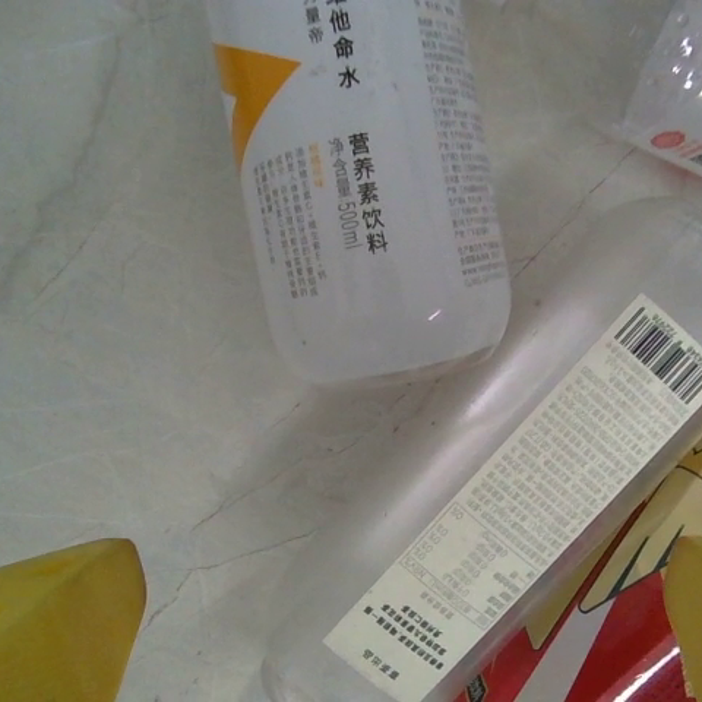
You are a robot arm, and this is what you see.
Right or left — which way should the gripper go to back away from the white printed label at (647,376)?

Left.

Looking at this image, if the gripper moves 0.08 meters forward, will the fingertips travel beyond the white printed label? (Y/N)

Y.

